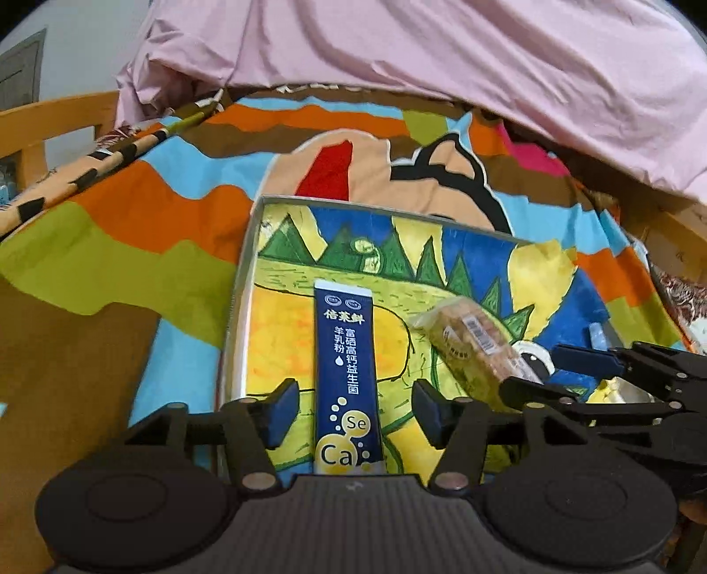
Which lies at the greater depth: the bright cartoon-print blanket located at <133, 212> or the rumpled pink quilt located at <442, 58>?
The rumpled pink quilt is the farther one.
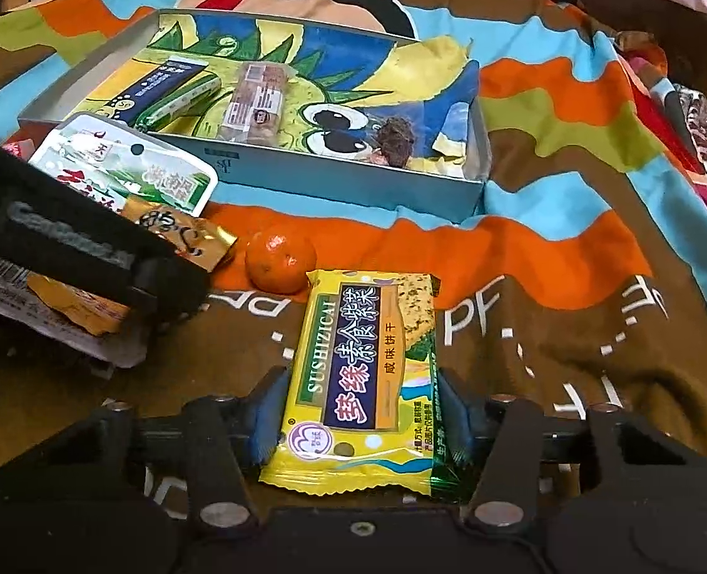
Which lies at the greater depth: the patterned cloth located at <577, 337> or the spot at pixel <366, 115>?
The spot at pixel <366, 115> is the farther one.
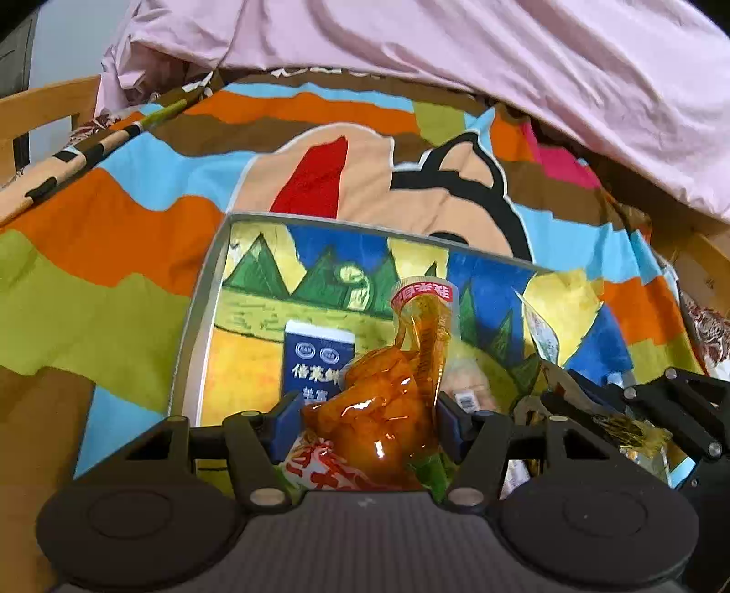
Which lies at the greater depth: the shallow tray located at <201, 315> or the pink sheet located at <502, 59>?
The pink sheet is the farther one.
